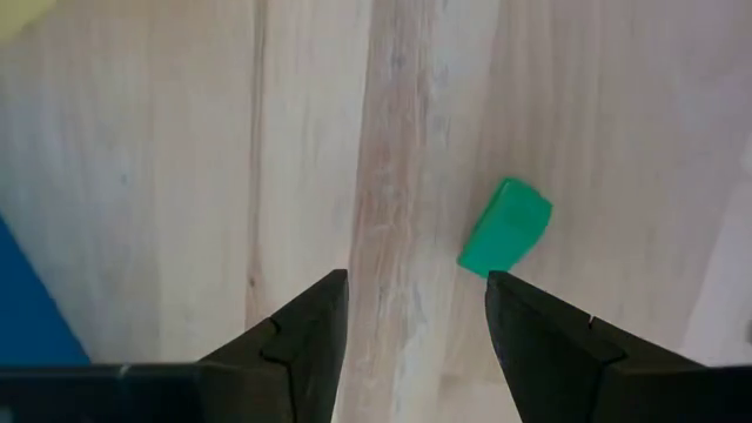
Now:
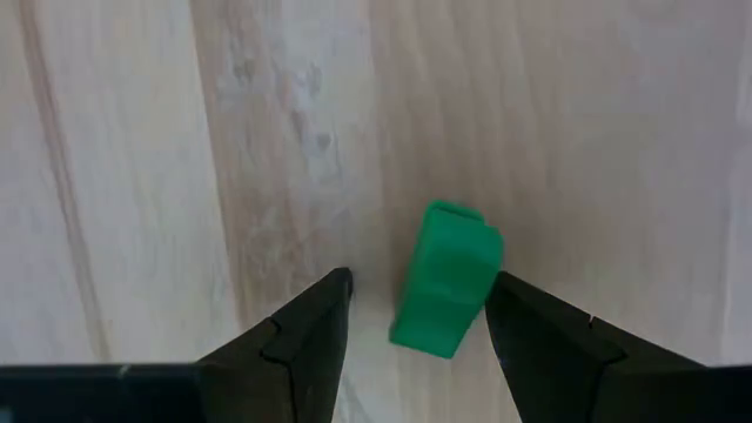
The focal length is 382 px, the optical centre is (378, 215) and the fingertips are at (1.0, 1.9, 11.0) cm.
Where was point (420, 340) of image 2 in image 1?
[478, 266]
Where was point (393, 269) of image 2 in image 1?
[467, 218]
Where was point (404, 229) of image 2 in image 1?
[482, 190]
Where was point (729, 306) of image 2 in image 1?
[706, 290]
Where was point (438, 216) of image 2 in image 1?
[509, 189]
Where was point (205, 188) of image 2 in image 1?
[352, 135]
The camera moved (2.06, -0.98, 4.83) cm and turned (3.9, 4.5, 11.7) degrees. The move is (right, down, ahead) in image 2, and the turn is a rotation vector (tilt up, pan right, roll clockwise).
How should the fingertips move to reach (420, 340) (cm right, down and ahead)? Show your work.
Match in image 1: (478, 266)
Lens distortion: small
Corrected for the turn = (478, 266) rotated by (-3.9, -4.5, -11.7) degrees = (458, 273)
Shift in y = 273 - 340 = -67 px
Pixels from centre = 273 - 215 = 58 px
Depth = (focal length * move down - pixels from centre * move ahead) / shift = (382 * (-0.98) - 58 * 4.83) / (-67) = (-374.36 - 280.14) / (-67) = -654.5 / (-67) = 9.8 cm
Right of the camera = (x - centre x) * depth / focal length = (420 - 378) * 9.8 / 382 = 1.1 cm
Down from the camera = (y - centre y) * depth / focal length = (340 - 215) * 9.8 / 382 = 3.2 cm
From the fingertips = (right, down, depth) - fingertips = (1.1, 3.2, 9.8) - (1.0, 1.9, 11.0) = (0.1, 1.3, -1.2) cm
Between the fingers? yes
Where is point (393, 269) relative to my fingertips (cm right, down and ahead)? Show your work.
Match in image 1: (467, 218)
Lens distortion: small
Corrected for the turn = (467, 218) rotated by (-3.9, -4.5, -11.7) degrees = (438, 229)
Shift in x = 438 - 393 = 45 px
Pixels from centre = 438 - 378 = 60 px
Depth = (focal length * move right - pixels from centre * move ahead) / shift = (382 * 2.06 - 60 * 4.83) / 45 = (786.92 - 289.8) / 45 = 497.12 / 45 = 11.0 cm
Right of the camera = (x - centre x) * depth / focal length = (393 - 378) * 11.0 / 382 = 0.4 cm
Down from the camera = (y - centre y) * depth / focal length = (269 - 215) * 11.0 / 382 = 1.6 cm
From the fingertips = (right, down, depth) - fingertips = (0.4, 1.6, 11.0) - (1.0, 1.9, 11.0) = (-0.6, -0.3, 0.0) cm
Between the fingers? yes
